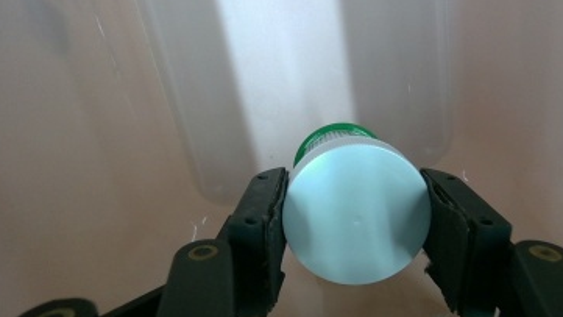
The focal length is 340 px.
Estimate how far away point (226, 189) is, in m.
0.18
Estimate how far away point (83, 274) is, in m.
0.19
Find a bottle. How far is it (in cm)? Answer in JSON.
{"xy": [354, 213], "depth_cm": 7.6}
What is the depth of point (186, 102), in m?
0.17
